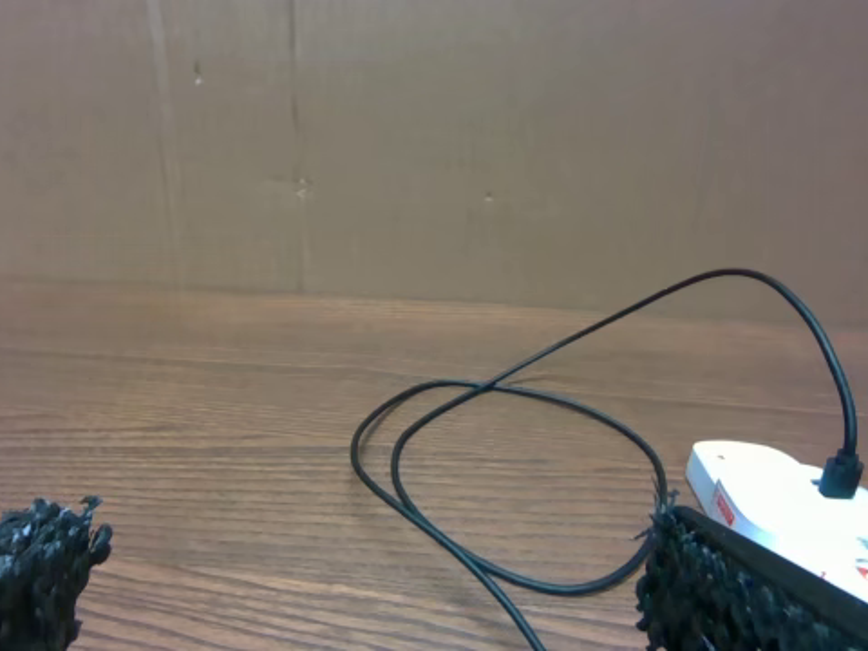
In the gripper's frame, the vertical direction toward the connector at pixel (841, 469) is down.
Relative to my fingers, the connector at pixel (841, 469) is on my right.
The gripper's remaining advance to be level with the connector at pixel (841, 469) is 15.9 cm.
